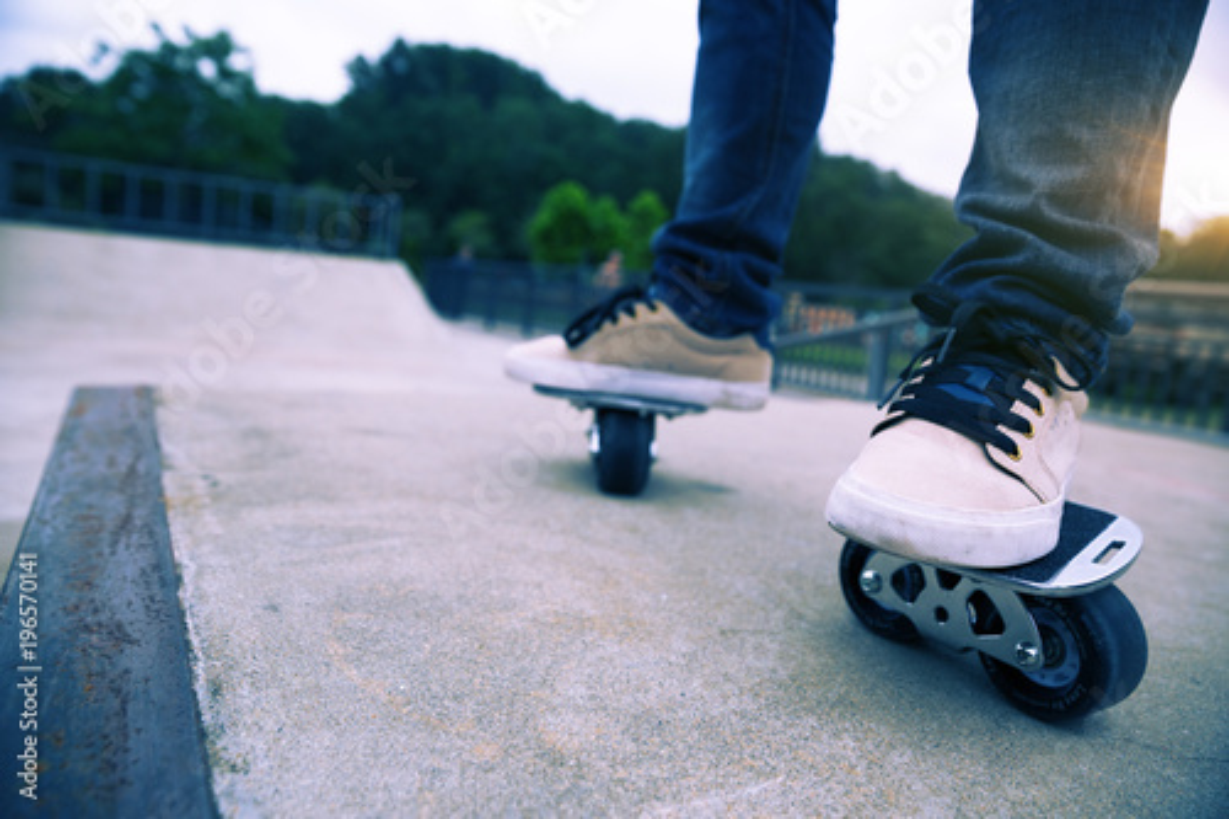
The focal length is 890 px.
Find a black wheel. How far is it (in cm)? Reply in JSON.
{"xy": [1077, 657], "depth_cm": 48.9}
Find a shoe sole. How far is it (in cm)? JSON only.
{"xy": [640, 384], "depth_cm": 85.1}
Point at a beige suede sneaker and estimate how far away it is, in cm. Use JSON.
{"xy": [645, 357], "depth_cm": 85.7}
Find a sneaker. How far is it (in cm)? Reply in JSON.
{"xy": [967, 453], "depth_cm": 52.4}
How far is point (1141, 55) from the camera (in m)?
0.537
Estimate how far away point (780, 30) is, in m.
0.787
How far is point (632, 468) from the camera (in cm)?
88.5
